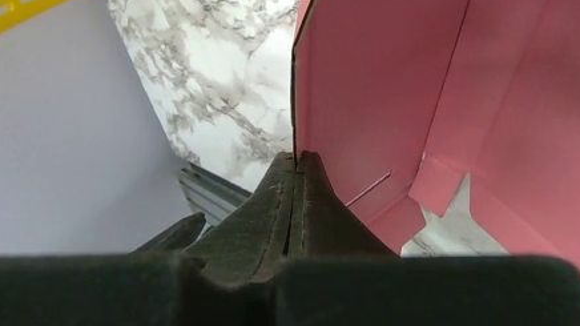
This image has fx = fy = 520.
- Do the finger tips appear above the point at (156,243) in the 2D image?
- yes
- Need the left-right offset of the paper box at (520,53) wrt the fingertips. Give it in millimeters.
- right: 75 mm
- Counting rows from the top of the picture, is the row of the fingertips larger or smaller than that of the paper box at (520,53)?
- larger
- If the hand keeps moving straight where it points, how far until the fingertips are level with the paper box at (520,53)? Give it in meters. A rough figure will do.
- 0.04 m
